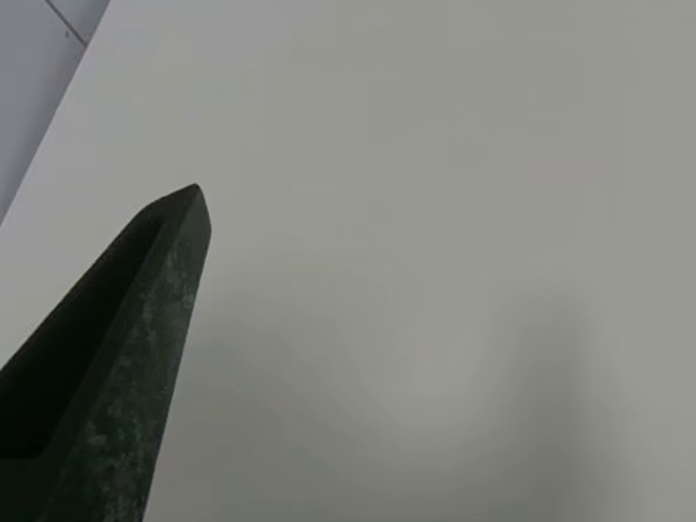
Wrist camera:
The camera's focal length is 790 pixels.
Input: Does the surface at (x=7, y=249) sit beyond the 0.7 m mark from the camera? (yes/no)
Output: No.
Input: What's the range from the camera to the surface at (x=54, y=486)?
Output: About 0.075 m.
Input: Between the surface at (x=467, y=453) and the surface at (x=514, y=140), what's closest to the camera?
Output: The surface at (x=467, y=453).
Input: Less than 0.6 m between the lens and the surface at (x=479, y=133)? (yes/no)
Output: Yes.
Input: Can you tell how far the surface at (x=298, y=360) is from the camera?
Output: About 0.245 m.
